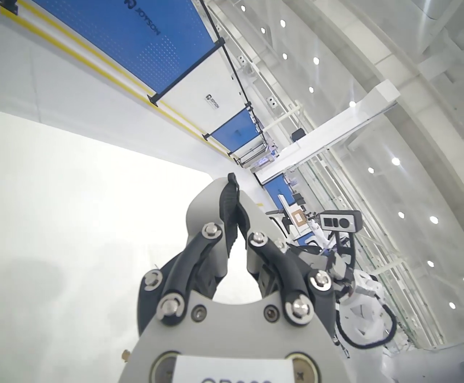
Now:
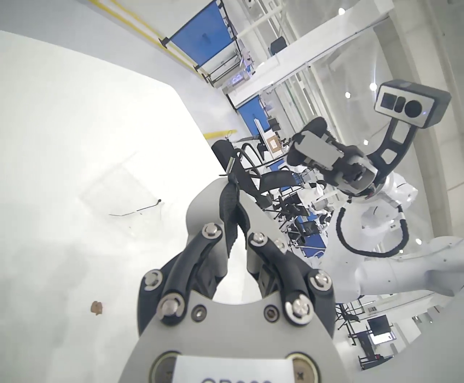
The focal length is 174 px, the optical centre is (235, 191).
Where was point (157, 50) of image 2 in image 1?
[199, 142]
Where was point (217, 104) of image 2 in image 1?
[245, 181]
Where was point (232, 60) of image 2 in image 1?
[259, 147]
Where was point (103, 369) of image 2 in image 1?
out of view
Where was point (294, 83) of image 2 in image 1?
[315, 163]
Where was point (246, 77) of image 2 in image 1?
[271, 159]
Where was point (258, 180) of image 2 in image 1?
hidden
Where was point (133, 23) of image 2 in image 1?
[184, 124]
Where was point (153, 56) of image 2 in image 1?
[196, 146]
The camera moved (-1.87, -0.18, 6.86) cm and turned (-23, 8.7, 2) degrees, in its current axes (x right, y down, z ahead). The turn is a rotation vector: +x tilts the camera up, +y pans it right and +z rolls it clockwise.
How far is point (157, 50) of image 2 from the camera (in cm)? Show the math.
Same point in image 1: (199, 142)
Lens distortion: too large to triangulate
Estimated depth ≈ 245.4 cm
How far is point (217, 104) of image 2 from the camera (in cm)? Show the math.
Same point in image 1: (245, 181)
Lens distortion: small
With the camera's turn undone = (245, 181) rotated by (23, -8.7, -2) degrees = (216, 105)
Disparity in x = 216 - 217 = -1 px, too small to triangulate
Estimated depth ≈ 418.5 cm
